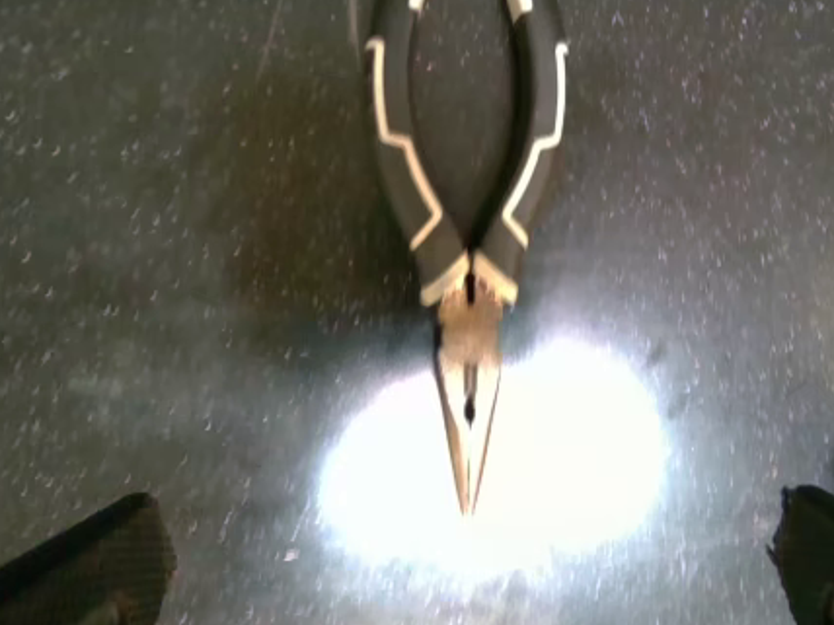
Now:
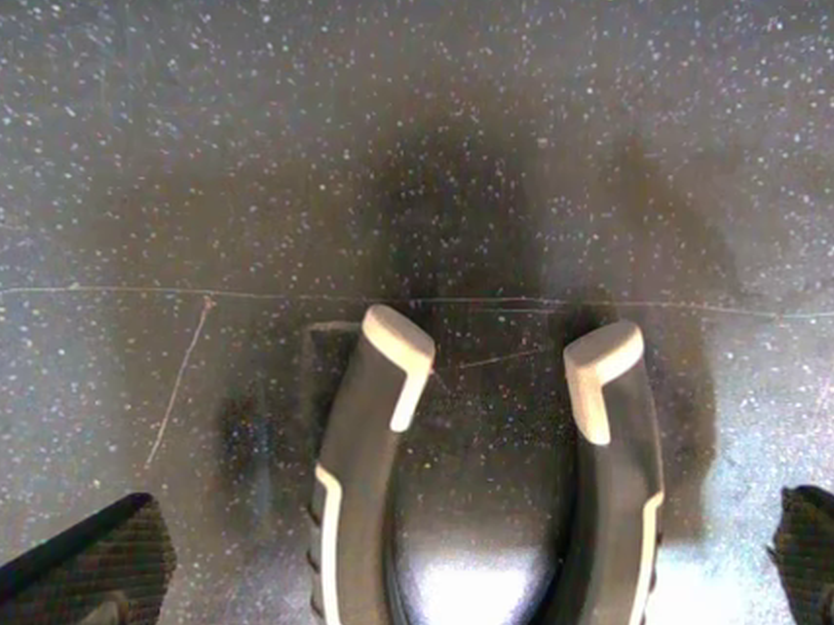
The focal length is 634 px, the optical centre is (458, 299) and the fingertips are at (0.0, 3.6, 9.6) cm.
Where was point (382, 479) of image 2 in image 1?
[407, 43]
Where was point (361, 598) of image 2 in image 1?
[400, 111]
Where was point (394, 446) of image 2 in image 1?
[411, 20]
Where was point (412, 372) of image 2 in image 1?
out of view
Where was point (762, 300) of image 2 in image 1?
out of view
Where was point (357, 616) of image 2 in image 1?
[398, 122]
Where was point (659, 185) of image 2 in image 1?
out of view
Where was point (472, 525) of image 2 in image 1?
[459, 121]
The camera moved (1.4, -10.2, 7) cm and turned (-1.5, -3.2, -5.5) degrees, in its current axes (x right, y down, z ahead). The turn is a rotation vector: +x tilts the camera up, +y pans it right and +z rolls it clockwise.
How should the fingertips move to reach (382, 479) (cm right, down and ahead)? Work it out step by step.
In image 1: (407, 43)
Lens distortion: small
Corrected for the turn = (407, 43) rotated by (1.5, 3.2, 5.5) degrees = (468, 22)
Shift in y = 22 − 479 = -457 px
Pixels from centre = 22 − 299 = -277 px
Depth = (focal length × move down − pixels from centre × move ahead) ÷ shift = (634 × (-10.2) − (-277) × 7) ÷ (-457) = (-6466.8 − (-1939)) ÷ (-457) = -4527.8 ÷ (-457) = 9.9 cm
Right of the camera = (x − centre x) × depth ÷ focal length = (382 − 458) × 9.9 ÷ 634 = -1.2 cm
Down from the camera = (y − centre y) × depth ÷ focal length = (479 − 299) × 9.9 ÷ 634 = 2.8 cm
From the fingertips = (right, down, depth) − fingertips = (-1.2, 2.8, 9.9) − (0.0, 3.6, 9.6) = (-1.2, -0.8, 0.3) cm
Is that point where the fingertips would close? yes
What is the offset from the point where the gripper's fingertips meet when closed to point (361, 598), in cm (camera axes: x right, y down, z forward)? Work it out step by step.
In image 1: (400, 111)
Lens distortion: small
Corrected for the turn = (400, 111) rotated by (1.5, 3.2, 5.5) degrees = (454, 90)
Shift in y = 90 − 598 = -508 px
Pixels from centre = 90 − 299 = -209 px
Depth = (focal length × move down − pixels from centre × move ahead) ÷ shift = (634 × (-10.2) − (-209) × 7) ÷ (-508) = (-6466.8 − (-1463)) ÷ (-508) = -5003.8 ÷ (-508) = 9.8 cm
Right of the camera = (x − centre x) × depth ÷ focal length = (361 − 458) × 9.8 ÷ 634 = -1.5 cm
Down from the camera = (y − centre y) × depth ÷ focal length = (598 − 299) × 9.8 ÷ 634 = 4.6 cm
From the fingertips = (right, down, depth) − fingertips = (-1.5, 4.6, 9.8) − (0.0, 3.6, 9.6) = (-1.5, 1.0, 0.2) cm
Is that point where the fingertips would close? maybe
